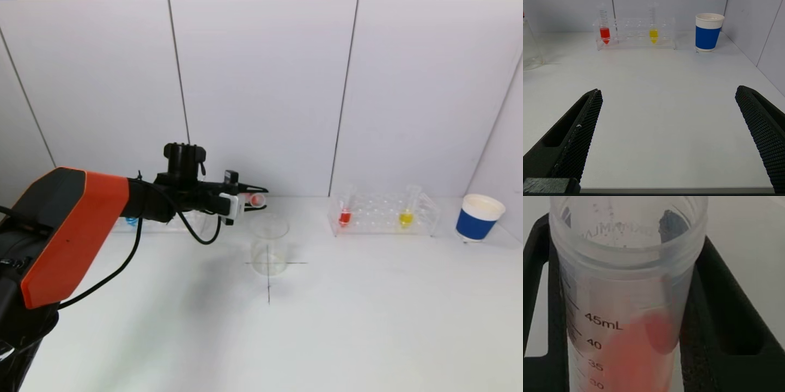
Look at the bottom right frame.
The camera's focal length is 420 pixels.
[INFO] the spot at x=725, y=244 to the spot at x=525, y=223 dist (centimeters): 16.8
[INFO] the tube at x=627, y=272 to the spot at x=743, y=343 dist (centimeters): 2.8
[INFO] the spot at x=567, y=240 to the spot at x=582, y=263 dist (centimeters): 0.6
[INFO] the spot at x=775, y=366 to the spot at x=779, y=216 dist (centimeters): 18.0
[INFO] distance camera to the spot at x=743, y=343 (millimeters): 93
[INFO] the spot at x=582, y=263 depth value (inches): 3.6
